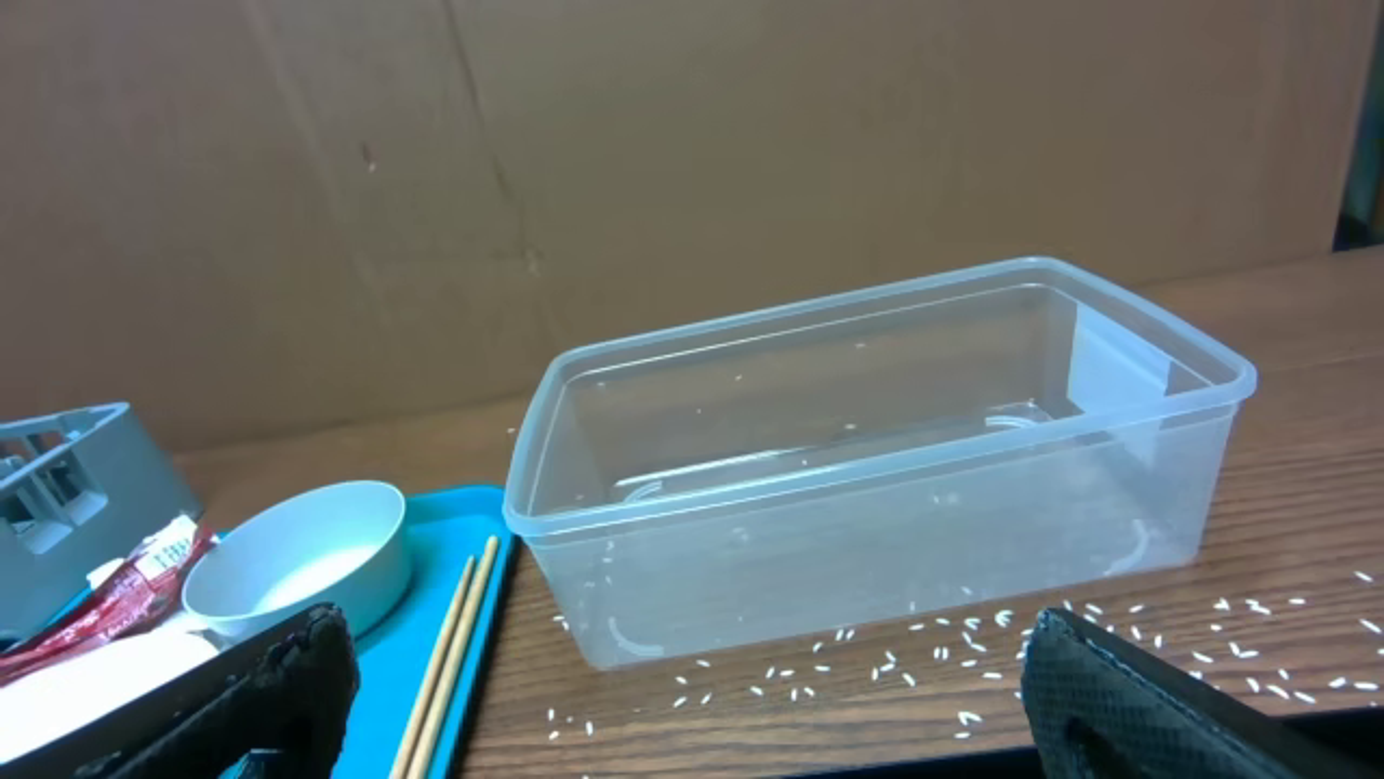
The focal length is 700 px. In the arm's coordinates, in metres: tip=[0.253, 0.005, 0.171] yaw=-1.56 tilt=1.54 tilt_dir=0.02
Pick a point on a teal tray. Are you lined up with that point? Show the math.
Teal tray: at (455, 520)
Where the gripper would land if it went straight down: below the image
Offset right in the image ~ -0.200 m
Offset up in the image ~ 0.315 m
Image right, in the arm's axes = (cos(yaw), sin(yaw)) = (cos(-1.56), sin(-1.56)) = (0.011, -1.000)
Image up, in the arm's axes = (-sin(yaw), cos(yaw)) = (1.000, 0.011)
Move = offset right * image right + offset up * image up = -0.200 * (0.011, -1.000) + 0.315 * (1.000, 0.011) = (0.313, 0.203) m
Target = tip + move = (0.253, 0.005) + (0.313, 0.203) = (0.566, 0.208) m
Length of the move = sqrt(0.313**2 + 0.203**2) = 0.373 m
Lined up (within 0.02 m)? 0.373 >= 0.02, so no
